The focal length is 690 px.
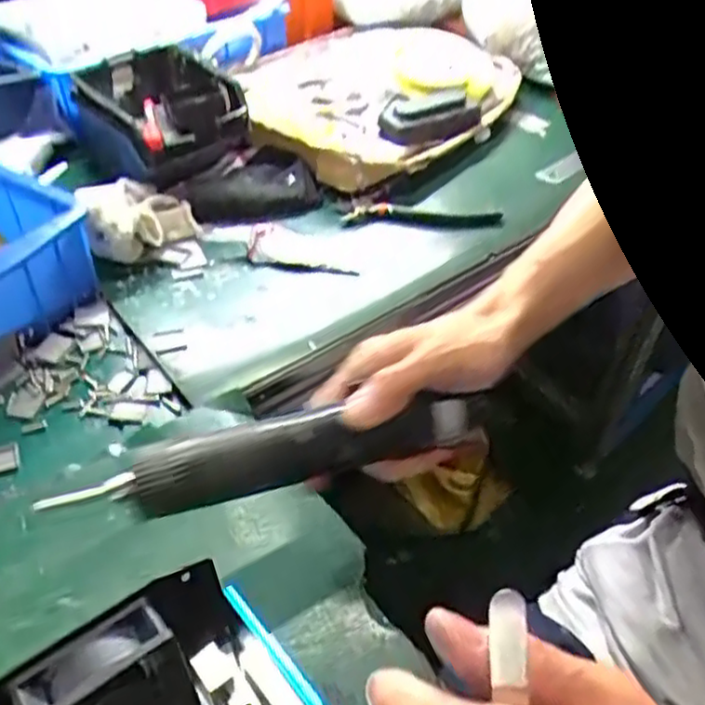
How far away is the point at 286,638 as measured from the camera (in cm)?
35.9

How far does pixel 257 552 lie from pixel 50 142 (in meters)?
0.463

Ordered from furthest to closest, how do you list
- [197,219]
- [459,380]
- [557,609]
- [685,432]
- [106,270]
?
[197,219] > [106,270] > [557,609] > [685,432] > [459,380]

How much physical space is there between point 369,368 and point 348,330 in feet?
0.492

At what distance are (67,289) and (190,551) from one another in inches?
9.14

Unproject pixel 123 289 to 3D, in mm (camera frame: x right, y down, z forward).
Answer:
(-181, -50, 541)

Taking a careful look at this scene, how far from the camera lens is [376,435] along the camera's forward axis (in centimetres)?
35.4

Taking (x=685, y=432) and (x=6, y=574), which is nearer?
(x=6, y=574)

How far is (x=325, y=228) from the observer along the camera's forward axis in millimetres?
602

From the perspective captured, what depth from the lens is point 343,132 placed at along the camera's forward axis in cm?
66.0

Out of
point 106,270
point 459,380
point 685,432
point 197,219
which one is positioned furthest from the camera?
point 197,219

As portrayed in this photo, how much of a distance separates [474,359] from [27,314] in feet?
1.048

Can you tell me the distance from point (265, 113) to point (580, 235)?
0.367 meters

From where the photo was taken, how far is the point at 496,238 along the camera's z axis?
593 mm

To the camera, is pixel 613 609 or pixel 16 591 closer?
pixel 16 591

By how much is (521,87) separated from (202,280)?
414mm

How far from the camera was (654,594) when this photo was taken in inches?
18.10

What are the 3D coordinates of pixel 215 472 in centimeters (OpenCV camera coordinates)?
(-6.5, 5.7, 32.4)

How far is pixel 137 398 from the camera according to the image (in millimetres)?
474

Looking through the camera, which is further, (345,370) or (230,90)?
(230,90)

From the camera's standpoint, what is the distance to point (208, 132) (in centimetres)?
59.7

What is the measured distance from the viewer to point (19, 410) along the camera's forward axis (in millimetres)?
465

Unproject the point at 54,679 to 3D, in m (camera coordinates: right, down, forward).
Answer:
(-0.114, 0.125, 0.262)
